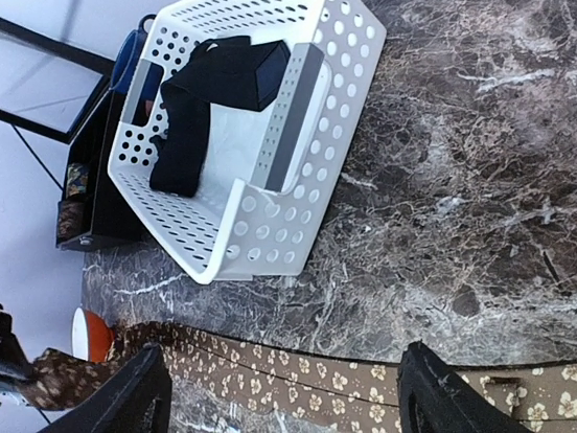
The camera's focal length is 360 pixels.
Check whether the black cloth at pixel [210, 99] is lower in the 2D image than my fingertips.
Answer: no
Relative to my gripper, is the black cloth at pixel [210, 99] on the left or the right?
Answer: left
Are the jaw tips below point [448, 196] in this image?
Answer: yes
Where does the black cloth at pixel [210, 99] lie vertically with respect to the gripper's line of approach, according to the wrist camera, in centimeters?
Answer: 0.6 centimetres up
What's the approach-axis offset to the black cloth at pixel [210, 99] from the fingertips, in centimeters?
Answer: 31.6 centimetres
